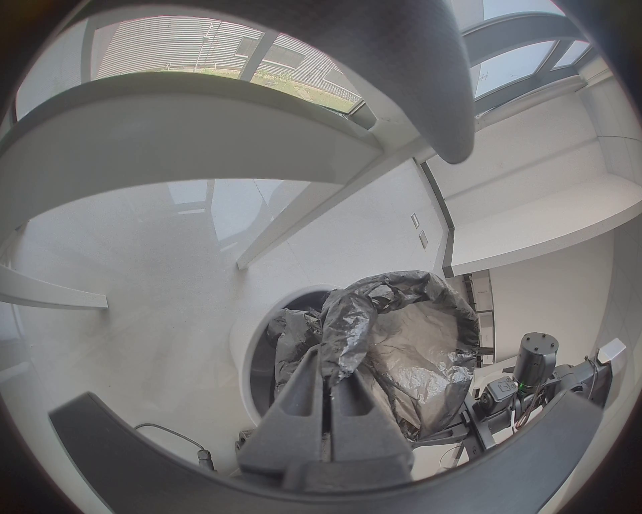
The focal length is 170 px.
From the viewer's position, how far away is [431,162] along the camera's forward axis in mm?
1957

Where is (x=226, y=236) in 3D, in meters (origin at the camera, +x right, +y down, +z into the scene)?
(-0.235, -0.057, 0.393)

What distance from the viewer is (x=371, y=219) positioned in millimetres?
828

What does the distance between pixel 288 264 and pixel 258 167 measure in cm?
43.0

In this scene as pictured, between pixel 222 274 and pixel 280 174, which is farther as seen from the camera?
pixel 222 274

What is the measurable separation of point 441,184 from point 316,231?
2448 mm

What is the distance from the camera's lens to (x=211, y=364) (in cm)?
30.4

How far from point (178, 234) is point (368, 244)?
0.694 m

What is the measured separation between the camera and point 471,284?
2051 millimetres

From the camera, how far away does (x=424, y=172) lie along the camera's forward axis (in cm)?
208.2

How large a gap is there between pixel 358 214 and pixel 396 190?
0.607 m

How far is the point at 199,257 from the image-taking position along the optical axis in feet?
1.126

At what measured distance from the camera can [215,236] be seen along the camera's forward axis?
1.229 feet

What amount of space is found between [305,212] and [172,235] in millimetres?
351

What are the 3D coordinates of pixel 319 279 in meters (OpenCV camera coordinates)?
(-0.006, 0.066, 0.556)

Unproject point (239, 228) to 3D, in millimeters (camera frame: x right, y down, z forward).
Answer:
(-212, -80, 420)

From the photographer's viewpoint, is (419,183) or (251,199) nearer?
(251,199)

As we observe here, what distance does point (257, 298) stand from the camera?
41.0 cm

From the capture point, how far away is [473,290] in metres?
2.021

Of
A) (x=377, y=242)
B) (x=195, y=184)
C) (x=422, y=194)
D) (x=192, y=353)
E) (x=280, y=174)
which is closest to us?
(x=280, y=174)

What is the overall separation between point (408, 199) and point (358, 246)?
90.4cm

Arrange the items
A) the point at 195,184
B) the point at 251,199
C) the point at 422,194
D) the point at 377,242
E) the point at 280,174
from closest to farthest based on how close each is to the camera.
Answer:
1. the point at 280,174
2. the point at 195,184
3. the point at 251,199
4. the point at 377,242
5. the point at 422,194
